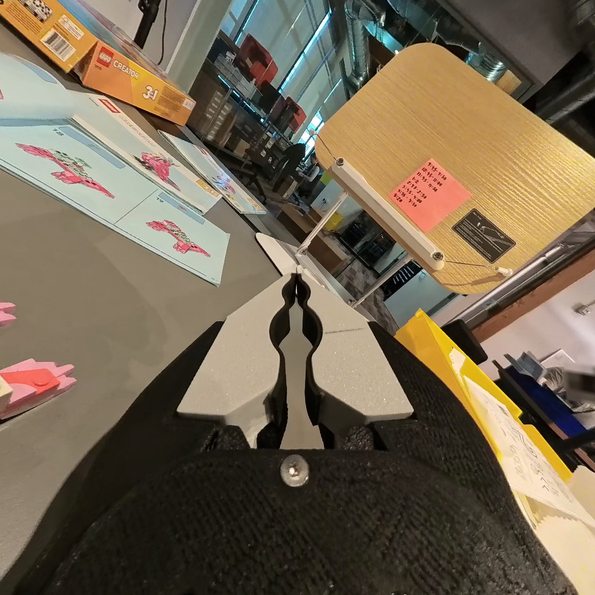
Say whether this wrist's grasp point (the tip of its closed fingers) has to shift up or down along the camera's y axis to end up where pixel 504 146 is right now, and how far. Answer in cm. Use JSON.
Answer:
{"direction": "up", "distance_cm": 18.7}

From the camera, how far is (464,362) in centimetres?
32.4

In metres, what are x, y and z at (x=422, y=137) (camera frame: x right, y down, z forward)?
(0.179, -0.228, 0.356)

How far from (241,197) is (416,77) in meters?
0.337

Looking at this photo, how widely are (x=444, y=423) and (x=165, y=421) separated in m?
0.070

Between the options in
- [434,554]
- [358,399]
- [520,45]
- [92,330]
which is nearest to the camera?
[434,554]

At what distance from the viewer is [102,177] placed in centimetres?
23.0

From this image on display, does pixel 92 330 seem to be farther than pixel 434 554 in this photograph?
Yes

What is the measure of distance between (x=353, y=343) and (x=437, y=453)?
0.038 metres

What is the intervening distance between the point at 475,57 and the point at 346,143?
389.9cm

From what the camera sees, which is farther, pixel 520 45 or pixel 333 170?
pixel 520 45

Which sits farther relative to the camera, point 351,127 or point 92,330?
point 351,127

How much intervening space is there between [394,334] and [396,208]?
11.996 feet

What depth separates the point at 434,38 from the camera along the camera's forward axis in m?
2.925

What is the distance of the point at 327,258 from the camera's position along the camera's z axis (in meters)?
2.870

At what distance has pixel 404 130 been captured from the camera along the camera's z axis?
1.188 ft

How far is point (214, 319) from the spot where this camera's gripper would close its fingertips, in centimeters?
9.3

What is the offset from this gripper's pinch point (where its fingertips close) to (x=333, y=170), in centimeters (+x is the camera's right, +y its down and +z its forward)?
(5.4, -17.5, 21.9)

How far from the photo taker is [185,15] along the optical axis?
2.419 meters

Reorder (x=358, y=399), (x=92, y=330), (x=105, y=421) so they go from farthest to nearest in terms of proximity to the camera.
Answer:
(x=92, y=330) → (x=105, y=421) → (x=358, y=399)

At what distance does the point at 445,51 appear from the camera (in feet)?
1.170

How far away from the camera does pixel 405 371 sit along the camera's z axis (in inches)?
2.99

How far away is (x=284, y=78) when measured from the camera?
456.3 centimetres

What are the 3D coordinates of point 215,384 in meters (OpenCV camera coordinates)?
(-0.024, 0.025, 0.072)

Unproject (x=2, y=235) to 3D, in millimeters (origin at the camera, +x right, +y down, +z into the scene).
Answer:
(-161, -34, 137)

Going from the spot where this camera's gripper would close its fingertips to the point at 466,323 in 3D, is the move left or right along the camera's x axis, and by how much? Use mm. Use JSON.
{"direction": "right", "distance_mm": 1776}

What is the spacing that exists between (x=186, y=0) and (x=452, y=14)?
7.894 ft
